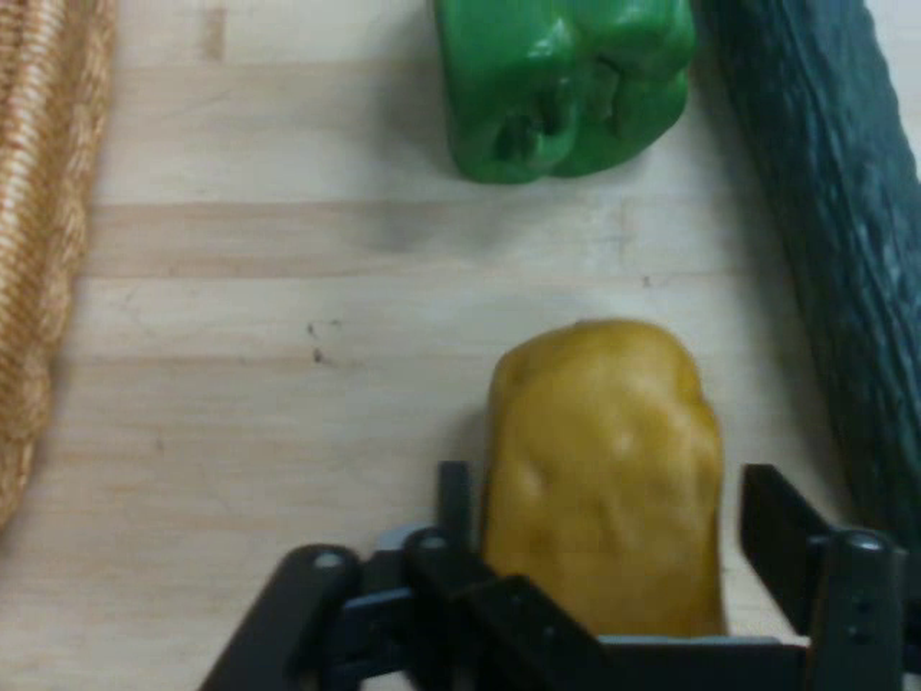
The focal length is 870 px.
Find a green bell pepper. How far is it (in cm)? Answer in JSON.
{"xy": [563, 81], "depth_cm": 19.7}
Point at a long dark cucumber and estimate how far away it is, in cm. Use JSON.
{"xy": [842, 216], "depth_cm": 20.3}
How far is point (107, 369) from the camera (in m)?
0.245
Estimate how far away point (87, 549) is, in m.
0.232
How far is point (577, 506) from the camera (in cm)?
16.6
